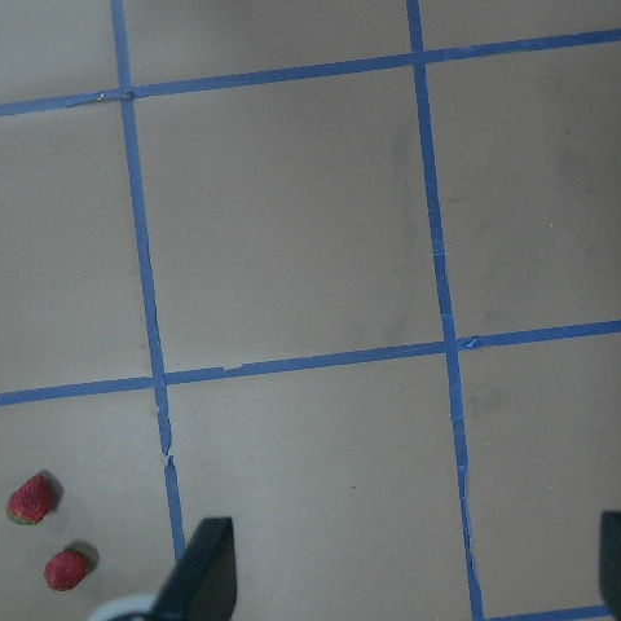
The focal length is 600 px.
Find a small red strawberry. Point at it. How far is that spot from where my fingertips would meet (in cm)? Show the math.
Where the fingertips would meet: at (413, 528), depth ≈ 16.0 cm
Small red strawberry: at (31, 501), depth ≈ 47.7 cm
Ahead = object depth - fingertip depth = 47.7 - 16.0 = 31.7 cm
Right of the fingertips ≈ -28.0 cm
Down from the fingertips ≈ 9.3 cm
Total distance = sqrt(ahead^2 + right^2 + down^2) = sqrt(31.7^2 + (-28.0)^2 + 9.3^2) = 43.3 cm
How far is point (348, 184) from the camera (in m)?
0.494
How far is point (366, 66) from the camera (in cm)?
49.1
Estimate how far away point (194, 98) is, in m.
0.491
